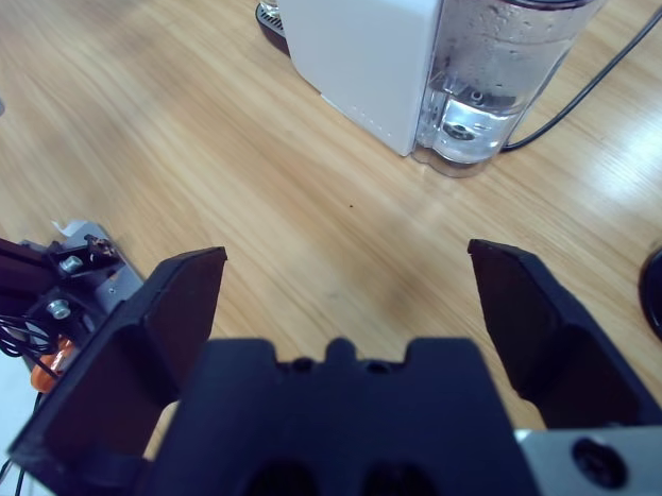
[request] Is the surface at (596, 153) out past 0.1 metres from the camera? (yes/no)
[reply] Yes.
[request] If you stretched a string from the surface at (520, 368) straight to the surface at (39, 194), how long would it be? Report lengths in m. Just the number.
[reply] 0.48
[request] At what distance from the camera does the surface at (39, 194) appear? Report lengths in m. Just the number.
[reply] 0.36
